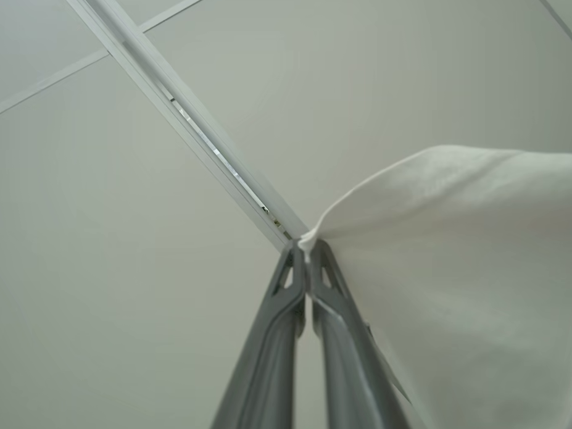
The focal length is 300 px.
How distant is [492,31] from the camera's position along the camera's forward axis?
0.78 m

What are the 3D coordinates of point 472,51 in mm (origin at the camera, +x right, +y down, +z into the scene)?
(494, -434, 758)

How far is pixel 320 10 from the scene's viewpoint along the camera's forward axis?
701 millimetres

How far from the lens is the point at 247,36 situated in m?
0.66

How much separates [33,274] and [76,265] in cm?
6.7

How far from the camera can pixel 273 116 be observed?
2.098 feet

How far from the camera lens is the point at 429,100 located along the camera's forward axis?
71.0 cm

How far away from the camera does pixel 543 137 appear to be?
75.1 centimetres

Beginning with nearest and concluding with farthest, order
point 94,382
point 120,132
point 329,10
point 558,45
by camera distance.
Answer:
point 94,382 < point 120,132 < point 329,10 < point 558,45

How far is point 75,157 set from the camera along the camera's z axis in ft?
1.89

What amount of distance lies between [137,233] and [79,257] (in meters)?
0.10

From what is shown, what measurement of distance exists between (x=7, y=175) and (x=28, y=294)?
21.1 cm

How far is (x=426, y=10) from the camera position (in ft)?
2.47

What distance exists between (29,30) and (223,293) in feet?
2.02

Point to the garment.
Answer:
[474, 268]

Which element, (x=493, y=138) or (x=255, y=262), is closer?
(x=255, y=262)

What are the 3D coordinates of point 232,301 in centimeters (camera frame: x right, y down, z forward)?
(-9.7, 16.3, 56.7)

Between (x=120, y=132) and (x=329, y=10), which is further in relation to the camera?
(x=329, y=10)
